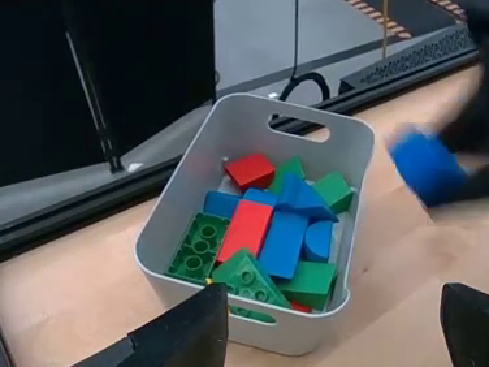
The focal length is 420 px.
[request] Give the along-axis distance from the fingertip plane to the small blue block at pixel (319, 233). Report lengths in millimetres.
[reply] around 233 mm
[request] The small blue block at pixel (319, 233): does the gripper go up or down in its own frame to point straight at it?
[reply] down
